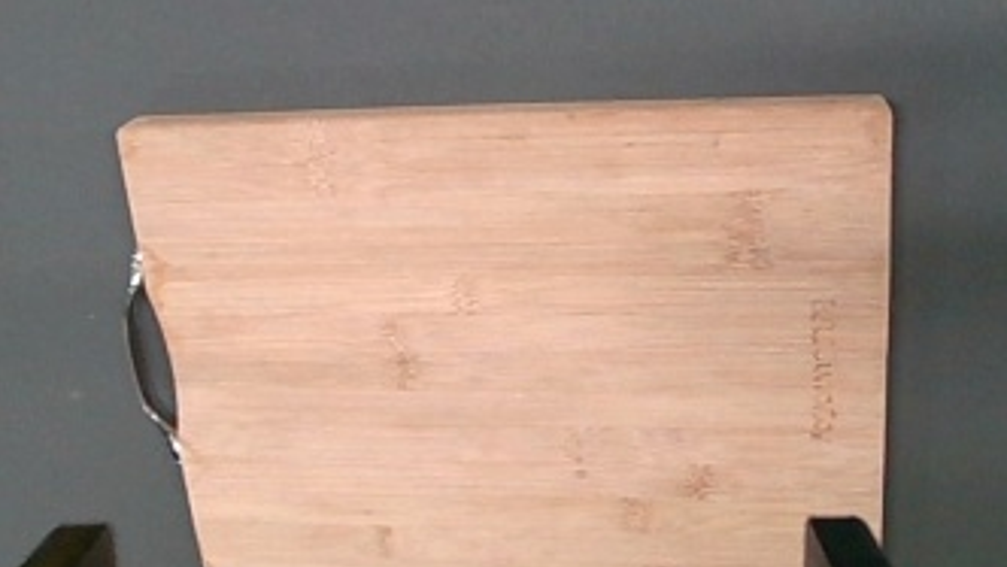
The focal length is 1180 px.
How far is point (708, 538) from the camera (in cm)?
54.0
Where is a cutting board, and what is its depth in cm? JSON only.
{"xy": [501, 344], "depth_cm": 52.3}
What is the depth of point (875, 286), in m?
0.489
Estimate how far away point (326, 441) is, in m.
0.553
